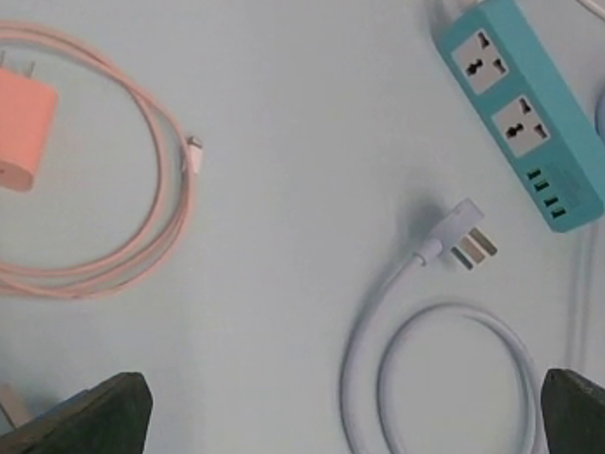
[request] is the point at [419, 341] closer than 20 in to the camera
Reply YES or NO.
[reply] YES
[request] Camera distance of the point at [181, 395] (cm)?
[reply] 31.6 cm
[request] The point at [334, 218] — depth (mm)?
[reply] 387 mm
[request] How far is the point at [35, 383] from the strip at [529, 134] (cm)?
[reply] 32.9 cm
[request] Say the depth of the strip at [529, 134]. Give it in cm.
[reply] 44.5 cm
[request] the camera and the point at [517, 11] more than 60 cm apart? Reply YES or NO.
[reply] NO
